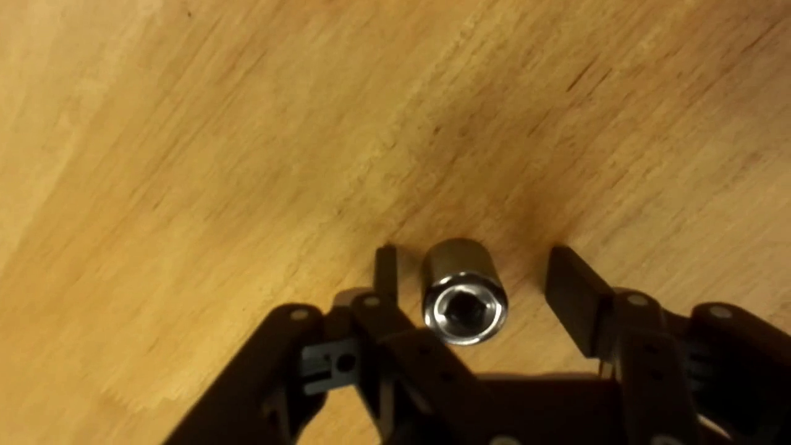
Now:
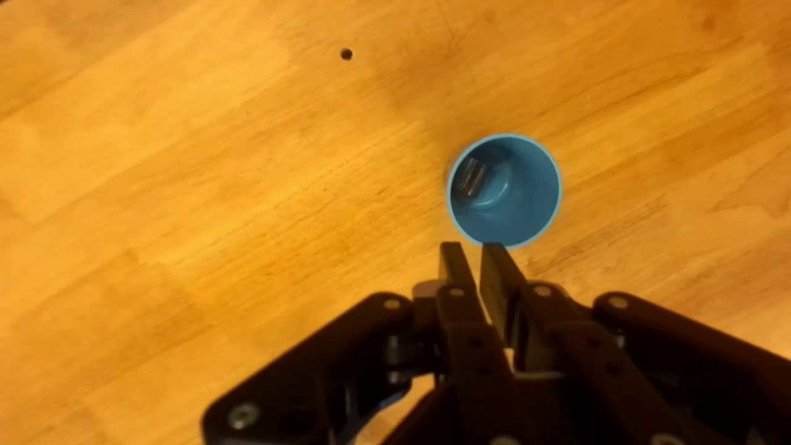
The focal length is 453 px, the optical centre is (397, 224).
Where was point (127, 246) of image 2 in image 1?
[82, 399]
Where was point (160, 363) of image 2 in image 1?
out of view
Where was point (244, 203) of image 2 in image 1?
[250, 242]
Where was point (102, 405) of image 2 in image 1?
out of view
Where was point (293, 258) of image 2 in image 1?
hidden
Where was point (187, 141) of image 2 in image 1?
[73, 154]
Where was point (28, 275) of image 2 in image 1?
out of view
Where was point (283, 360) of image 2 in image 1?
on the gripper
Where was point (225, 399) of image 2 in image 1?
on the gripper
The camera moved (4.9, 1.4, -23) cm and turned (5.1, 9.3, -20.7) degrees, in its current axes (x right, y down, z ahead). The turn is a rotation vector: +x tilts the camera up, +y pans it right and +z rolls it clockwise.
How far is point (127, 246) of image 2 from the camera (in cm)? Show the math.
Match in image 1: (82, 399)
Lens distortion: small
Corrected for the turn = (82, 399) rotated by (-5.1, -9.3, 20.7) degrees = (-115, 315)
Disparity in x = -115 - 127 = -242 px
Pixels from centre = -115 - 397 = -512 px
Depth = (focal length * move right - pixels from centre * move ahead) / disparity = (453 * 4.9 - (-512) * (-23)) / (-242) = (2219.7 - 11776) / (-242) = -9556.3 / (-242) = 39.5 cm
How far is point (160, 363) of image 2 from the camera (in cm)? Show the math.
Match in image 1: out of view, so can't triangulate
Estimated depth ~ 42.3 cm
